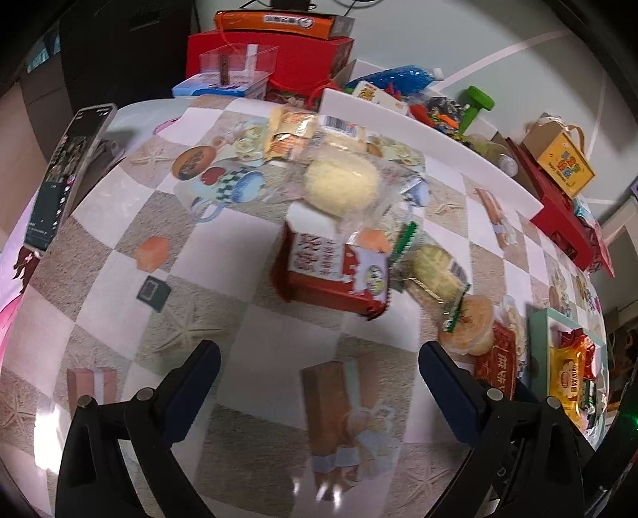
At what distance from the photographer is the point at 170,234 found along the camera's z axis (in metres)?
0.161

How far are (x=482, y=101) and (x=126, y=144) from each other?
2.164 feet

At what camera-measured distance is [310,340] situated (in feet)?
0.493

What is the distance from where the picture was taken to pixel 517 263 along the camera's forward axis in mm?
235

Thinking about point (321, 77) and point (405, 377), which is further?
point (321, 77)

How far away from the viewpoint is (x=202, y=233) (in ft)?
0.546

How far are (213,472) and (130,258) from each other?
157 mm

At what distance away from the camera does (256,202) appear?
18.9cm

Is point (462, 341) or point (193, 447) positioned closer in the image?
point (193, 447)

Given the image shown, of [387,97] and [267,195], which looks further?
[387,97]

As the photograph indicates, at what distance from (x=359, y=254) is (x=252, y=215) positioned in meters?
0.088

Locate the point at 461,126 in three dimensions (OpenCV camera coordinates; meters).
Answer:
(0.345, -0.355, 0.437)

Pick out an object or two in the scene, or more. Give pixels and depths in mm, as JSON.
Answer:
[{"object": "red biscuit box", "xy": [331, 271], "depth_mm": 147}]

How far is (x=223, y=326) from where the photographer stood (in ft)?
0.466

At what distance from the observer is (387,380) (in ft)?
0.486

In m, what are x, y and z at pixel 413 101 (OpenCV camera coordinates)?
(0.200, -0.363, 0.391)

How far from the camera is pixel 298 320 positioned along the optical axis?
154 millimetres

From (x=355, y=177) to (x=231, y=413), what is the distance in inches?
6.76
